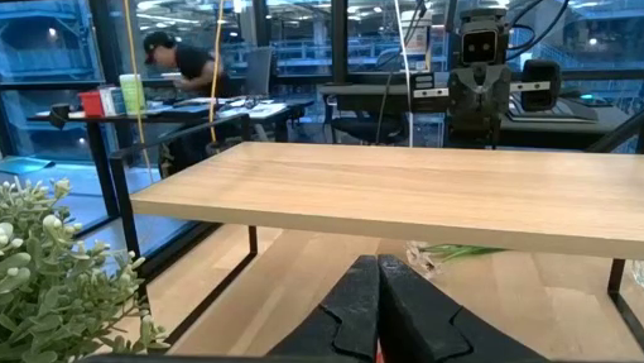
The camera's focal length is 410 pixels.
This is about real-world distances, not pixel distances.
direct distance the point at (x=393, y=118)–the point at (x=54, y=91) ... 3636 millimeters
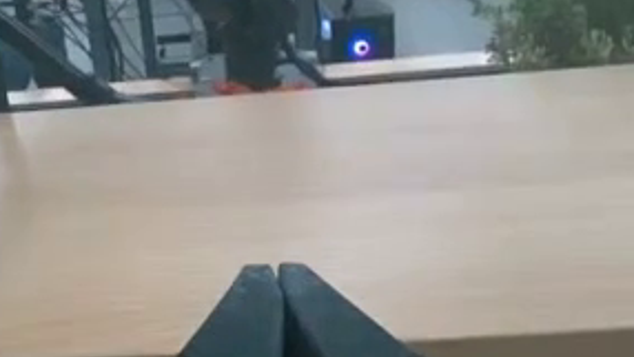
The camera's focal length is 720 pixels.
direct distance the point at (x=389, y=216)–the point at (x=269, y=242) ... 38 millimeters
